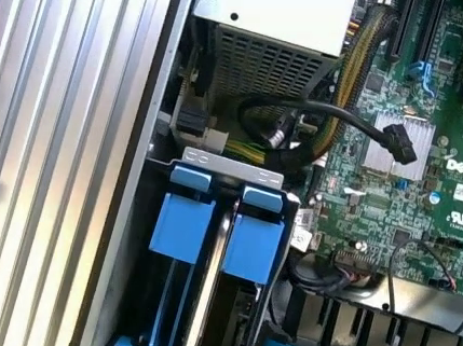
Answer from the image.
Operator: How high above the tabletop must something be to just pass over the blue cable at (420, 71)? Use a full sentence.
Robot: The top of the blue cable at (420, 71) is 35 mm above the tabletop.
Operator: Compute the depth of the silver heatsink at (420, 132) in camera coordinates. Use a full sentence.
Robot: The distance from the camera to the silver heatsink at (420, 132) comes out to 307 mm.
